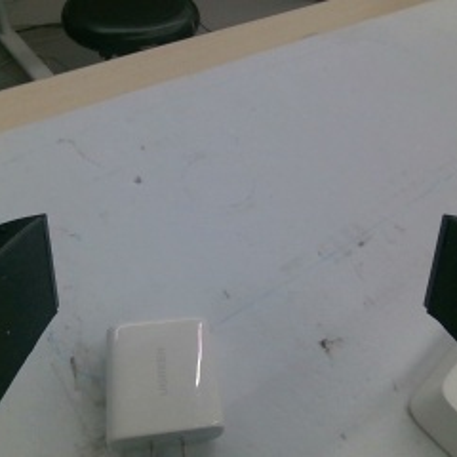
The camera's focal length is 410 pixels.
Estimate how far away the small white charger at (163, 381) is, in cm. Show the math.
Real size ≈ 4.4 cm
Endpoints: (107, 387), (213, 377)
Apparent size = √((213 - 107)² + (387 - 377)²) = 106 px
Distance = focal length · real size / apparent size = 410 · 4.4 / 106 = 17.0 cm
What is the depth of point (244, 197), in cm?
27.6
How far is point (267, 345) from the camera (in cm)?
21.3
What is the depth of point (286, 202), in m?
0.275
